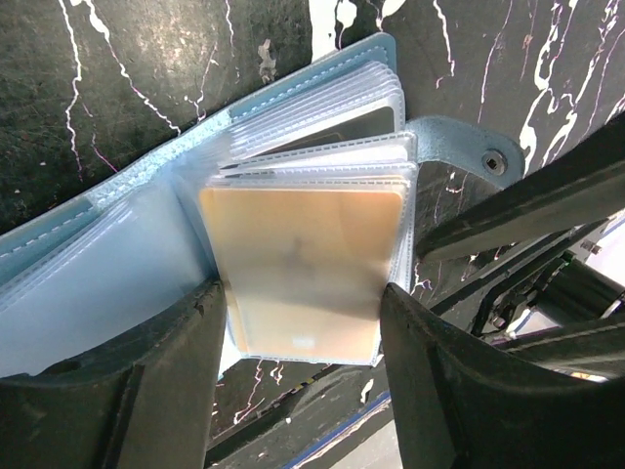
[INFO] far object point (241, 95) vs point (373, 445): point (373, 445)
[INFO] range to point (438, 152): 16.6 cm
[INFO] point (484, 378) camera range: 6.5 cm
